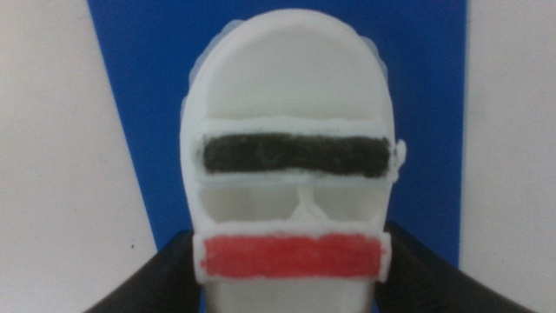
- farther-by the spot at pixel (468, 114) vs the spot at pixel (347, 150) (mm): 31
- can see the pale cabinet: N.
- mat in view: Y.
